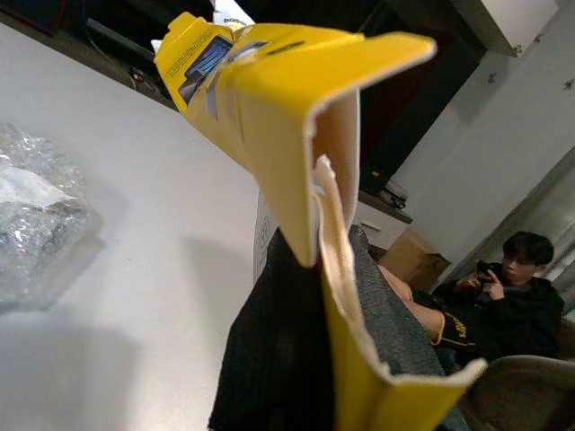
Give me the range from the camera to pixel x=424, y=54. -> about 2.7 inches
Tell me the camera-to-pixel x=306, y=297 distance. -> about 2.7 inches
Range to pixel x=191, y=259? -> about 13.8 inches
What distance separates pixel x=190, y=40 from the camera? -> about 6.5 inches
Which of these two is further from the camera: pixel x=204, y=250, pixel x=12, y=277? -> pixel x=204, y=250
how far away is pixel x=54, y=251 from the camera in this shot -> about 9.5 inches
